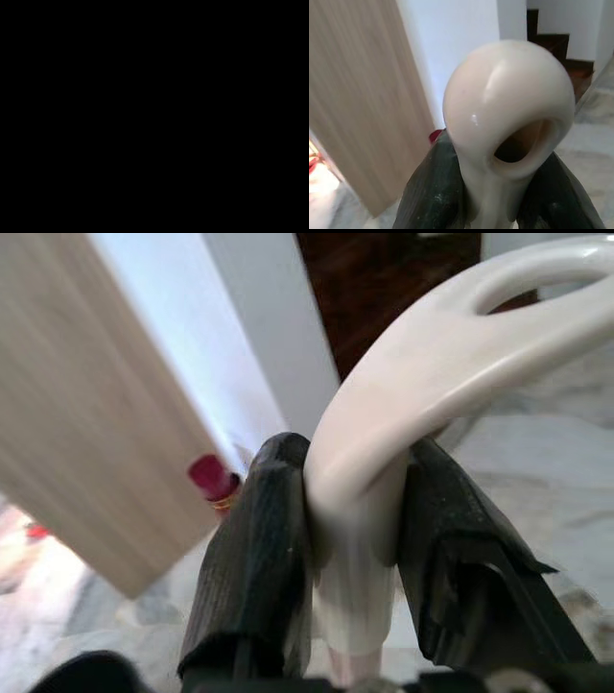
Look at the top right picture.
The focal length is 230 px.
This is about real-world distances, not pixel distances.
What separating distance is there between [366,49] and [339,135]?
33.4cm

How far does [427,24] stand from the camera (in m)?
0.821

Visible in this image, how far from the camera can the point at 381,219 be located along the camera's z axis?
103.1cm

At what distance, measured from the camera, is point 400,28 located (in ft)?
2.986

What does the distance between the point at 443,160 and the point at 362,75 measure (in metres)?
0.879

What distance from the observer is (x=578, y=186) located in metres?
0.065

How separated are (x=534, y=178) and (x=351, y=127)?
910 millimetres

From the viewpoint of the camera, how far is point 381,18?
2.809 feet

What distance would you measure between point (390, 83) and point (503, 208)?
928 millimetres

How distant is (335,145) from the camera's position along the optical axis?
84.0 centimetres

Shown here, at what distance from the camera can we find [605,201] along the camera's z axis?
0.896 meters

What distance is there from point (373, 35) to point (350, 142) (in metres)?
0.411

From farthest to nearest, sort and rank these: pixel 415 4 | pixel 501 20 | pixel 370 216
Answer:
pixel 370 216, pixel 415 4, pixel 501 20

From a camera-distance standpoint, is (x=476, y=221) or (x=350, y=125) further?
(x=350, y=125)

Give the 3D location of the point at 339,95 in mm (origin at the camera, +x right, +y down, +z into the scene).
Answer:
(-438, -67, 818)

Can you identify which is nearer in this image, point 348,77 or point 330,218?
point 348,77

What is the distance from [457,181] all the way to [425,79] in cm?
97.7

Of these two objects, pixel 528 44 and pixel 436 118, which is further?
pixel 436 118

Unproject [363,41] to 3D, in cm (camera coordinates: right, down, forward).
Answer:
(-35.6, -26.6, 83.2)

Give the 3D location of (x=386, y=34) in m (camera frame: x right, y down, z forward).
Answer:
(-0.288, -0.309, 0.877)

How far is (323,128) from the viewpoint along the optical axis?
2.654 feet

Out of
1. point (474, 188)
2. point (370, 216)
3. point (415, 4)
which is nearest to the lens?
point (474, 188)

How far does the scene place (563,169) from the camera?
0.068 m
